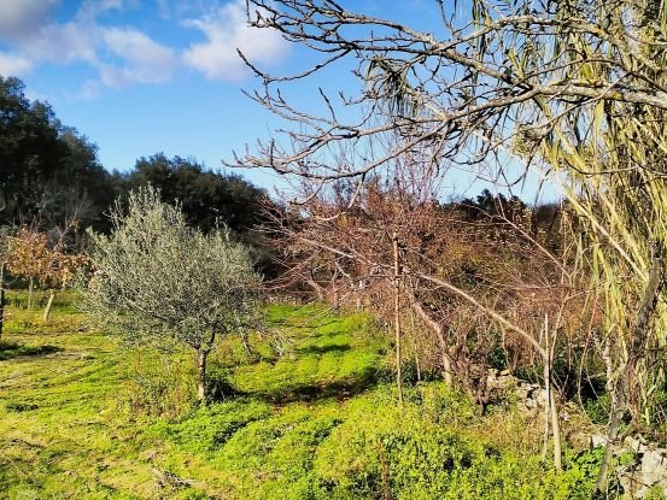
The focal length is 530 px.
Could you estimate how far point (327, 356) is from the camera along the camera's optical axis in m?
13.0

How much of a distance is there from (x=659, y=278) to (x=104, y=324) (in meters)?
10.4

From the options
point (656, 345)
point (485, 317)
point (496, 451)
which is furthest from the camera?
point (485, 317)

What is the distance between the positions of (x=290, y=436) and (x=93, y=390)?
506cm

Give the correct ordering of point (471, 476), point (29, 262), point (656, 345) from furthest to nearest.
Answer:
point (29, 262) → point (471, 476) → point (656, 345)

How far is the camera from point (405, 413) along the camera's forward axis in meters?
7.45

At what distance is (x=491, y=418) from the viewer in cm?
732

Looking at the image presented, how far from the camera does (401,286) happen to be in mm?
8425

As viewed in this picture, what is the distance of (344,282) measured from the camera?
1053 cm

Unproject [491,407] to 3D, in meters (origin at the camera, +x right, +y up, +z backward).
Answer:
(2.43, -2.42, -7.95)

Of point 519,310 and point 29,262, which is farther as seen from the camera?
point 29,262

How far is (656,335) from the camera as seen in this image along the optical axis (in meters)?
2.50

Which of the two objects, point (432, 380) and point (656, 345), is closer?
point (656, 345)

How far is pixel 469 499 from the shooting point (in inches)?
172

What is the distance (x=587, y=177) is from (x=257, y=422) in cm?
698

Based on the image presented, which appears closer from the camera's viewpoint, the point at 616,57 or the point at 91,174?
the point at 616,57

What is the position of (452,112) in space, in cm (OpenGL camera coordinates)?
(34, 39, -149)

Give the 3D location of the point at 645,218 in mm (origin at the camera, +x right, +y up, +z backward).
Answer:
(1461, 146, -2358)

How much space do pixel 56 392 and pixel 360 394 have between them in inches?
229

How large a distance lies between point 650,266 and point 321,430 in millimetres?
6152

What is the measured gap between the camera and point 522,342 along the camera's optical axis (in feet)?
28.1

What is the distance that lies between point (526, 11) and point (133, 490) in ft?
21.2

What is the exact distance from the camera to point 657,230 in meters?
2.27
